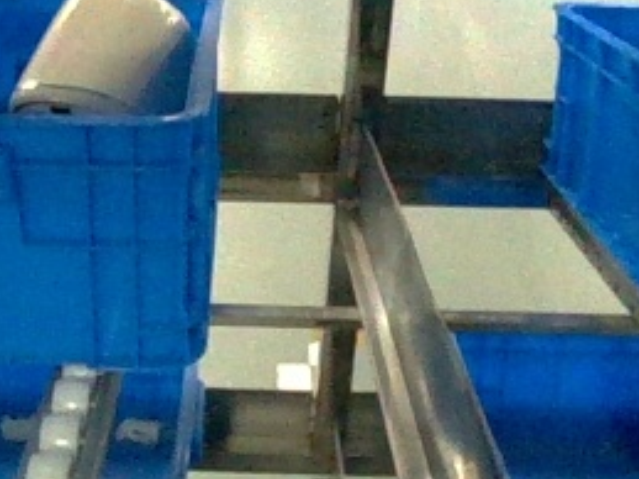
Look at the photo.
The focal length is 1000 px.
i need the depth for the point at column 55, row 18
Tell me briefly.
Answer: The range from the camera to the point at column 55, row 18 is 85.0 cm.
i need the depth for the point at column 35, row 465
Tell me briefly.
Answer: The range from the camera to the point at column 35, row 465 is 53.7 cm.
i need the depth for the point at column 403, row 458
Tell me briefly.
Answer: The range from the camera to the point at column 403, row 458 is 57.9 cm.
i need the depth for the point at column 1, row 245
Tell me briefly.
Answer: The range from the camera to the point at column 1, row 245 is 57.3 cm.
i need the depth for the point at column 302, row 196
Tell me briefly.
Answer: The range from the camera to the point at column 302, row 196 is 98.7 cm.
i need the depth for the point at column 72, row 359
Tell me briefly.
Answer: The range from the camera to the point at column 72, row 359 is 60.8 cm.
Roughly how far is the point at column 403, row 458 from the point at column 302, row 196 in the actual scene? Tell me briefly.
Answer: The point at column 403, row 458 and the point at column 302, row 196 are 44.5 cm apart.
